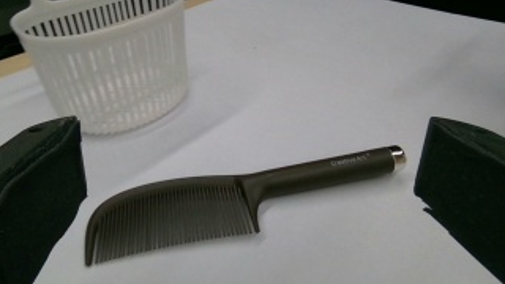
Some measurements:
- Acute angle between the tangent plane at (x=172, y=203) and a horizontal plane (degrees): 11
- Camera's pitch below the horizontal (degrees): 40
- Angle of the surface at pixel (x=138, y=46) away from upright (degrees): 7
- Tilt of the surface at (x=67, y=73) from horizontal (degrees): 84
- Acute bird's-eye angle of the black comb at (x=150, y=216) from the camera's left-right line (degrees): 14
